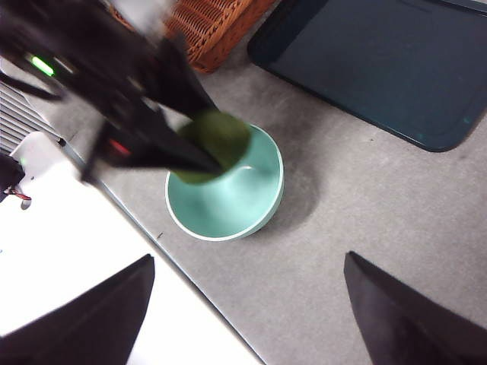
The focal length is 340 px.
Query: Is the gripper to the left of the avocado at (x=214, y=145) in the image? Write 1 for yes and 0 for no.
Result: 0
Query: how far forward along the gripper's pointing direction is the dark tray at (x=380, y=68) relative to the finger tips
Report lengths in cm.
Result: 27.9 cm
Query: In the wrist image, what vertical offset does the avocado at (x=214, y=145) have from the end effector's pointing axis (cm)?
Result: 0.6 cm up
Query: how much do we translate the arm in the plane normal to the approach direction to target the dark tray at (x=380, y=68)
Report lengths in cm.
Result: 13.9 cm right and 5.1 cm up
Query: Estimate how far the bowl at (x=237, y=206) sits to the left or right of the gripper tips. Report lengths in cm.
Result: 1.4 cm left
Query: Work out how far the bowl at (x=237, y=206) is from the camera's viewpoint. Report lengths in cm.
Result: 36.5 cm
Query: Along the approach vector, what's the offset from the TCP to the avocado at (x=214, y=145) (cm)?
Result: 14.0 cm
